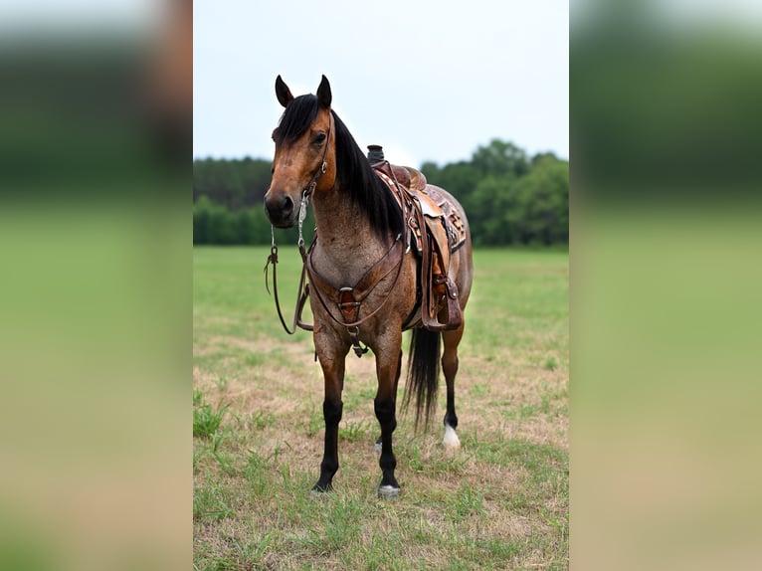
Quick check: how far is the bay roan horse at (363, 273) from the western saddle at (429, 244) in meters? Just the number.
0.52
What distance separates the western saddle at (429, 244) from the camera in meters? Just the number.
3.95
